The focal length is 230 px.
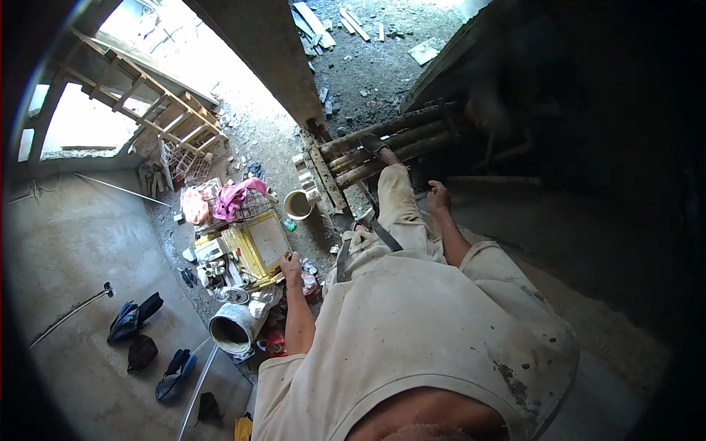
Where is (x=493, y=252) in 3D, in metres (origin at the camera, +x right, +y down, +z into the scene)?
(0.220, 0.043, 0.303)

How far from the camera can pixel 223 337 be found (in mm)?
2265

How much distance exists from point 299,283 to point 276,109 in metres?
2.761

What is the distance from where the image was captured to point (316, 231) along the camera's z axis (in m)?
2.825

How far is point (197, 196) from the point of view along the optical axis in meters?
1.962

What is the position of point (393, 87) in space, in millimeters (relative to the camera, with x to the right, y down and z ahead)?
(549, -1884, 2648)

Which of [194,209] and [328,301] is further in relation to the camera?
[194,209]

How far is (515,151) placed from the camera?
169.7cm

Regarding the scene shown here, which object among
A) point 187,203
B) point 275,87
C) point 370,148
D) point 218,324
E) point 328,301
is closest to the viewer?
point 328,301

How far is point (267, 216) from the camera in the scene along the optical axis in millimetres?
2598

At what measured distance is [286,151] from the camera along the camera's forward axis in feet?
8.764

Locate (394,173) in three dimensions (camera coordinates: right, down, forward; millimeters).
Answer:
(156, -192, 820)

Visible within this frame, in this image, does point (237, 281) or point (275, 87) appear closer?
point (275, 87)

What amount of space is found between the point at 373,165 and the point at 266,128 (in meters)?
2.071

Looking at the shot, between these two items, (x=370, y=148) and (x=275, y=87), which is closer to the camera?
(x=275, y=87)

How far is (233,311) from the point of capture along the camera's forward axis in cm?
218.8

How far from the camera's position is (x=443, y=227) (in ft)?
1.729

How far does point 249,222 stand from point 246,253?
335mm

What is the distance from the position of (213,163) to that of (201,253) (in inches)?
54.55

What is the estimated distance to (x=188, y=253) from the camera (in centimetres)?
272.8

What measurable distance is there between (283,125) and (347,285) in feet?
9.116

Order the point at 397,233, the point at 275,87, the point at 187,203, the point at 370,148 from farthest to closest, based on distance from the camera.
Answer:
1. the point at 187,203
2. the point at 370,148
3. the point at 275,87
4. the point at 397,233

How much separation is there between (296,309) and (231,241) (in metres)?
2.084
